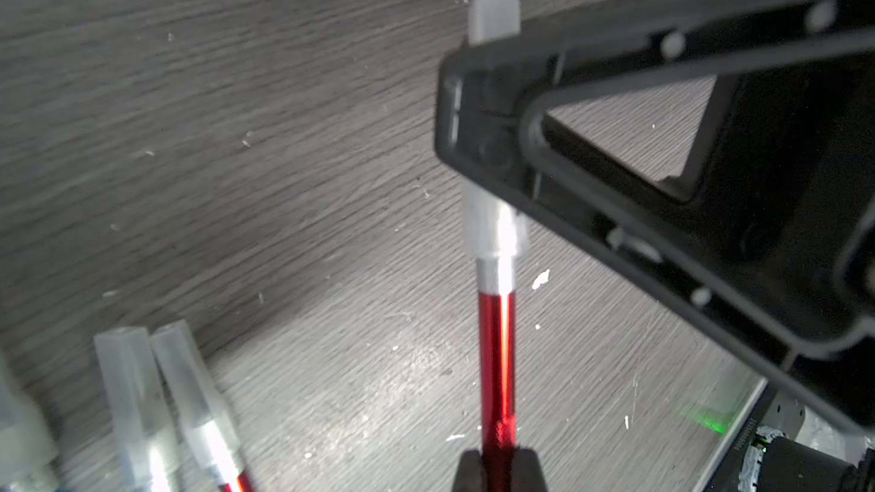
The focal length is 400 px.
What's the z-distance of the translucent protective cap at 143,423 from the camera?
(A) 0.9 inches
(B) 2.5 inches
(C) 1.5 inches
(D) 4.2 inches
D
Figure out the length of the whitish translucent cap at 203,414.
(A) 1.4 inches
(B) 1.9 inches
(C) 2.8 inches
B
Camera-to-whitish translucent cap at 203,414 range?
(A) 4.6 inches
(B) 7.5 inches
(C) 1.7 inches
(D) 2.8 inches
A
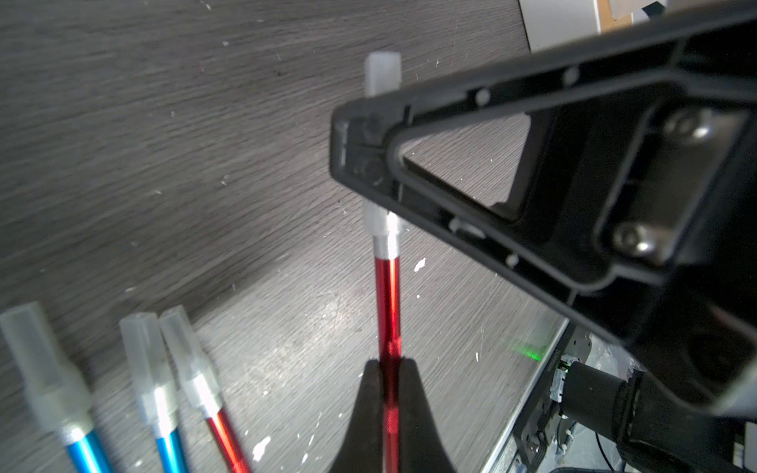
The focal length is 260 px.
What's the z-distance of the translucent protective cap at 198,380 from the camera?
(A) 7.0 inches
(B) 4.4 inches
(C) 11.0 inches
(D) 2.8 inches
B
Camera-to-whitish translucent cap at 153,385 range?
(A) 6.3 inches
(B) 4.1 inches
(C) 9.7 inches
B
